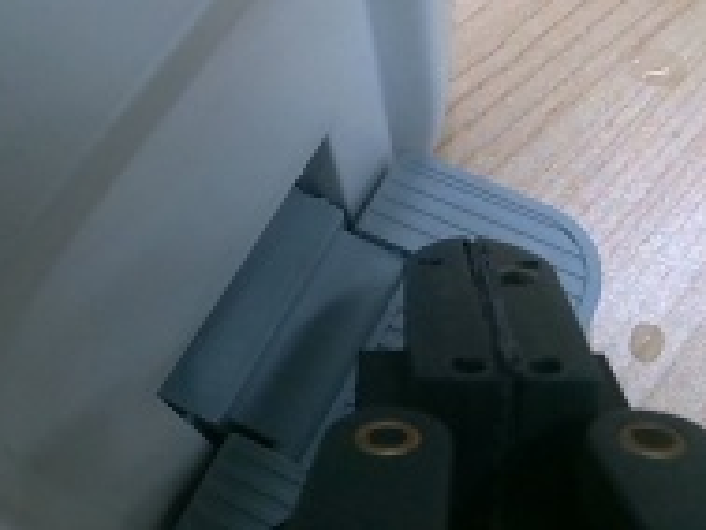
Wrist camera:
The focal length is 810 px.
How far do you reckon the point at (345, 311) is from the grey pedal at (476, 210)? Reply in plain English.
It's about 2.9cm.
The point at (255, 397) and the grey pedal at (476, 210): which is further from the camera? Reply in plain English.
The grey pedal at (476, 210), it's more distant.
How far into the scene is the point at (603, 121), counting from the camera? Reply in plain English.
Somewhere near 14.1cm.
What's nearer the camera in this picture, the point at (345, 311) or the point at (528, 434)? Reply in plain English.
The point at (528, 434), I think.
